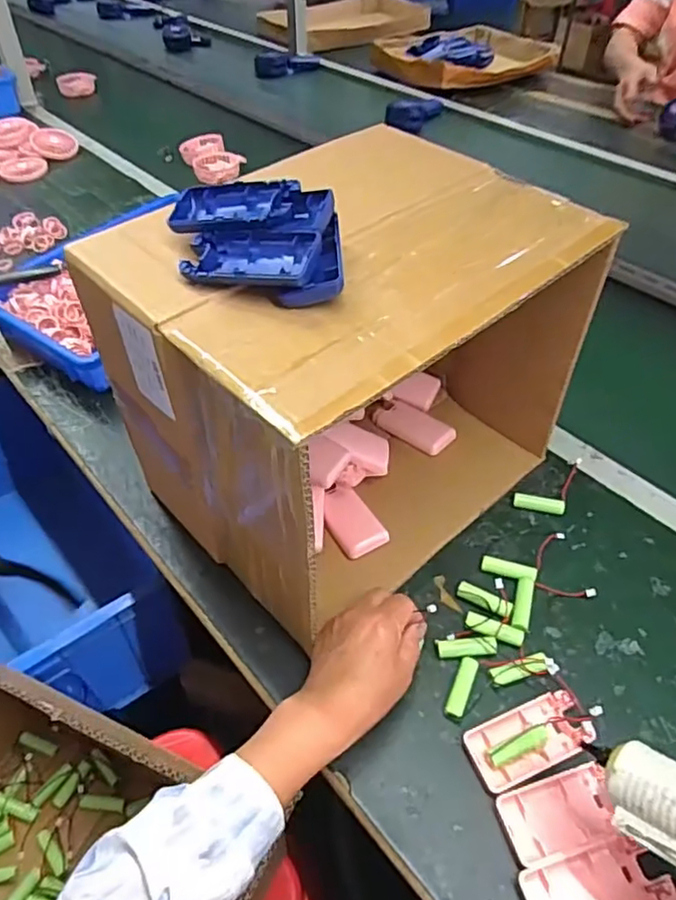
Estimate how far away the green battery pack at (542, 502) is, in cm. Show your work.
Opposite edges: (512, 500), (565, 509)
True size ≈ 5.5 cm
Apparent size = √((565 − 512)² + (509 − 500)²) = 54 px
Focal length ≈ 620 px
Depth = focal length × true size / apparent size = 620 × 5.5 / 54 = 63.1 cm
